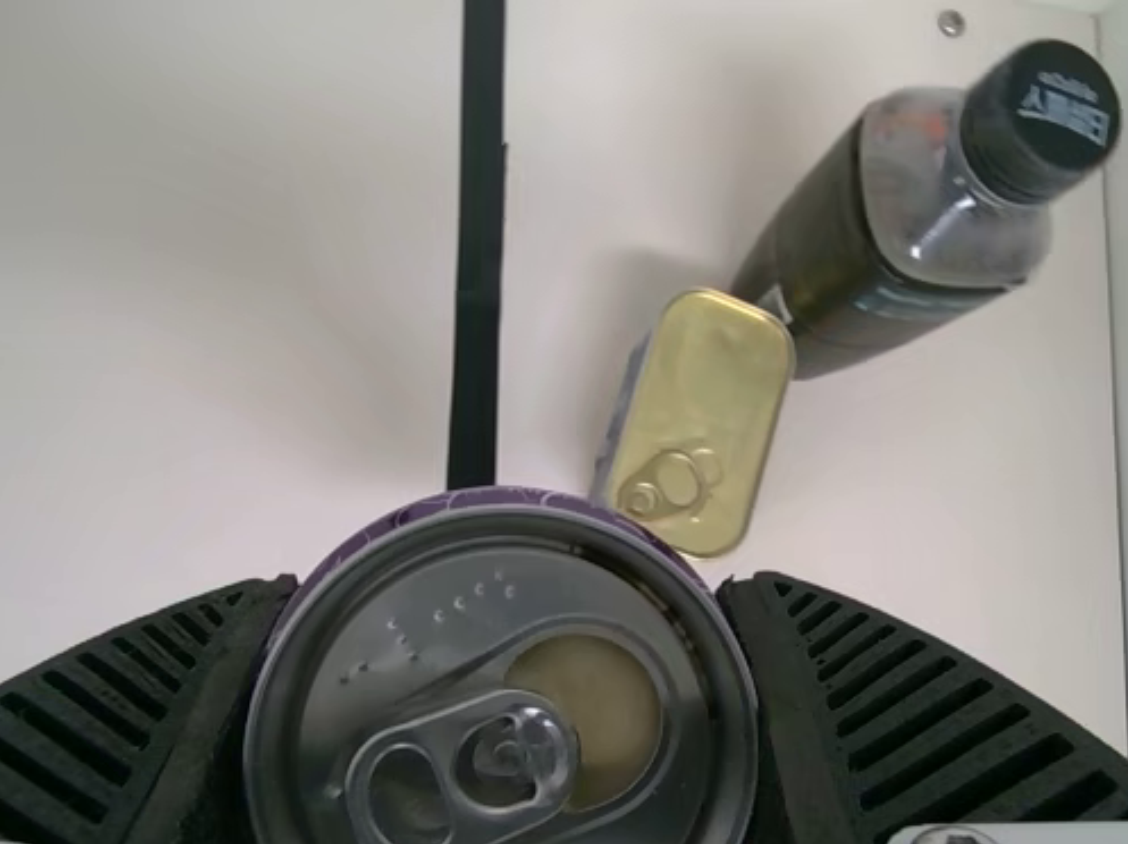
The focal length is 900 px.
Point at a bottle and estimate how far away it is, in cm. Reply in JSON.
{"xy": [872, 250], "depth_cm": 27.9}
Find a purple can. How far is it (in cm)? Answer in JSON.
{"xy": [509, 752], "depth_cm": 9.3}
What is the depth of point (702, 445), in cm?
33.2
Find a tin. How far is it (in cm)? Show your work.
Pixel: (702, 420)
Edges: (620, 397), (770, 443)
Size in pixels = √((770 − 620)² + (443 − 397)²) = 157 px
Physical size ≈ 5.9 cm
Distance from the camera = focal length × physical size / size in pixels = 900 × 5.9 / 157 = 33.8 cm
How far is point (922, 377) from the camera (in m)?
0.410
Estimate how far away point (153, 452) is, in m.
0.333
